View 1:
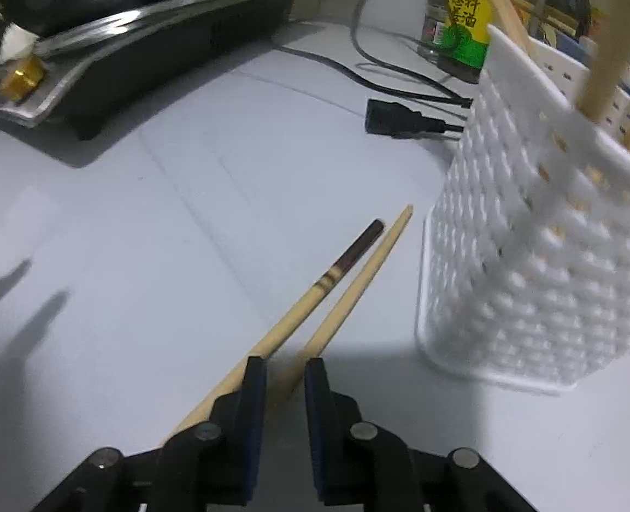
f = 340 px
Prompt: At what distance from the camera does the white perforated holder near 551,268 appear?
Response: 3.0 inches.

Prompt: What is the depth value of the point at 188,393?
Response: 4.8 inches.

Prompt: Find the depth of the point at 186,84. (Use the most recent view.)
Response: 11.3 inches.

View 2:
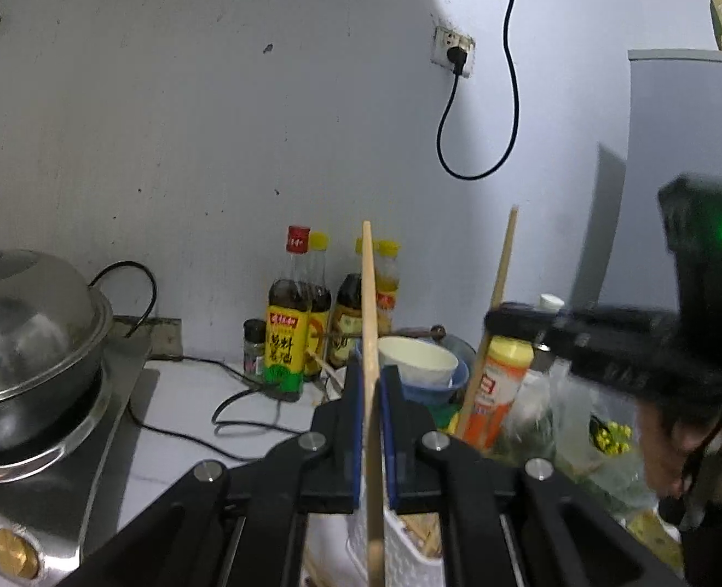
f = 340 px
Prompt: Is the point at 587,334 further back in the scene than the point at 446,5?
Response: No.

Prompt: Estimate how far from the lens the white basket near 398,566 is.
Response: 7.4 inches.

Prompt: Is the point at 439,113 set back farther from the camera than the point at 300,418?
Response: Yes.

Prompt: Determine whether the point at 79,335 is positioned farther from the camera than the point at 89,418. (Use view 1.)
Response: Yes.

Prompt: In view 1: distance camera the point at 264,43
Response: 14.3 inches.

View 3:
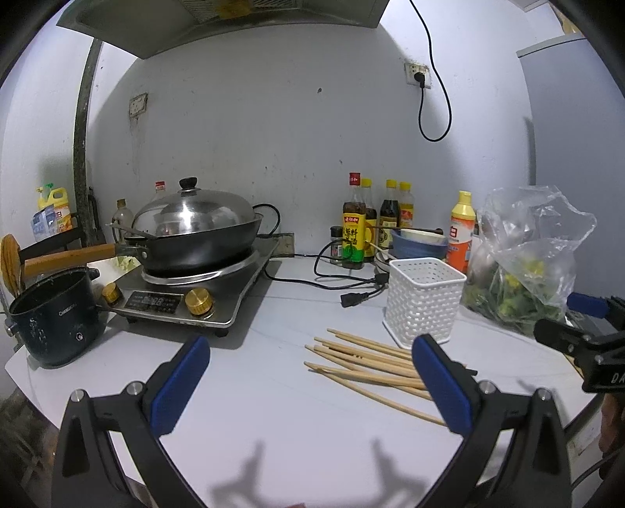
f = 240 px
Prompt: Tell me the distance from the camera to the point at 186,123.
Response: 24.7 inches.

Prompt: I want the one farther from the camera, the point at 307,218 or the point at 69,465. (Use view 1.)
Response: The point at 307,218.

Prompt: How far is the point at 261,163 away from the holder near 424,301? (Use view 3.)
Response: 24.1 inches.

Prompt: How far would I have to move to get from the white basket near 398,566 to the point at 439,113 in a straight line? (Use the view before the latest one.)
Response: 25.8 inches.

